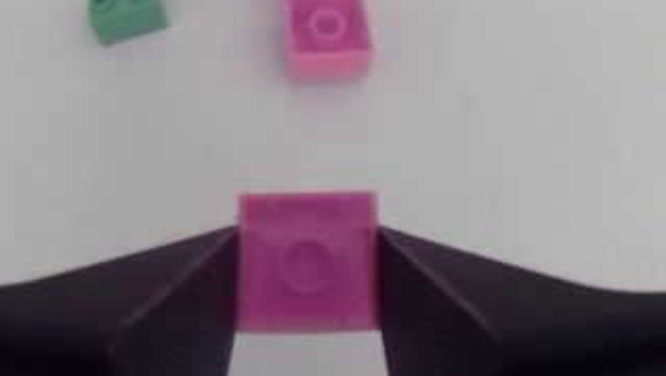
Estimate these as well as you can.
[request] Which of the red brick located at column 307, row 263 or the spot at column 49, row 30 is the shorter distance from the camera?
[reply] the red brick located at column 307, row 263
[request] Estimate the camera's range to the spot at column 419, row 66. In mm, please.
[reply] about 194mm
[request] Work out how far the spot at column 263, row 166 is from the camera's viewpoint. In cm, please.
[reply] about 17.7cm
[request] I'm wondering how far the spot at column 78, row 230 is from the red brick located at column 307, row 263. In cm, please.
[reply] about 11.2cm
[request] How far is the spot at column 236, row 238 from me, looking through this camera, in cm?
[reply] about 9.7cm
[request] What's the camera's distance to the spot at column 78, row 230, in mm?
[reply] about 164mm
